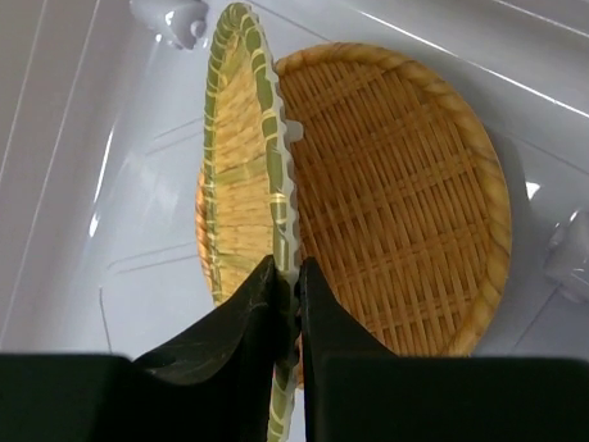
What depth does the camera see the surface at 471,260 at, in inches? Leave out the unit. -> 8.3
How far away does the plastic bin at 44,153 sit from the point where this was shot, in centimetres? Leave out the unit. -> 34.9
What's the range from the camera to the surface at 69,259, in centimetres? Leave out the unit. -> 40.4
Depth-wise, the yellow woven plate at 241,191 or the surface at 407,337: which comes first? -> yellow woven plate at 241,191
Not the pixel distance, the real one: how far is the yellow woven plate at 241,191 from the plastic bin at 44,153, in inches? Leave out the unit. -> 8.9
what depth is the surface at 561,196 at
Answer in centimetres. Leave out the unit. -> 20.8
